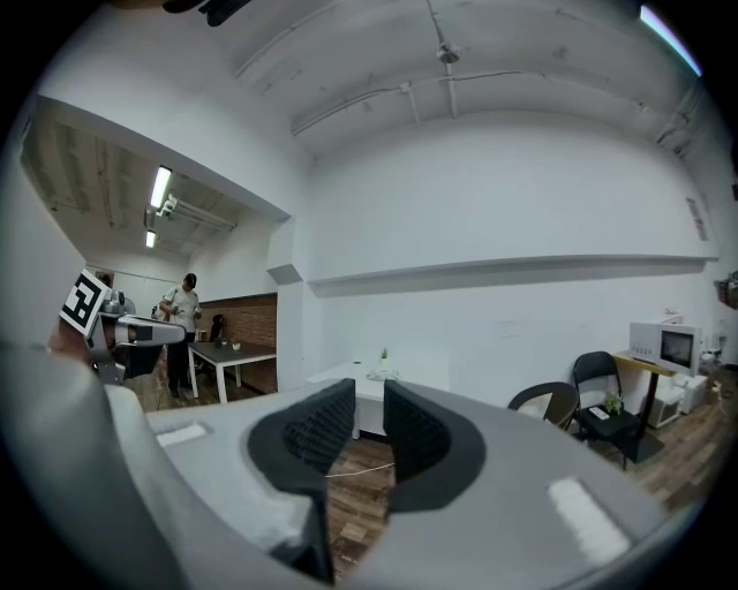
- Which lies at the greater depth: the pack near <379, 375> or the spot at <311, 370>?
- the spot at <311, 370>
- Tell me which of the spot at <352, 324> and the spot at <462, 362> is more distant from the lens.
- the spot at <352, 324>
- How much is the distance from the pack near <379, 375> to the spot at <352, 324>?
- about 0.65 meters
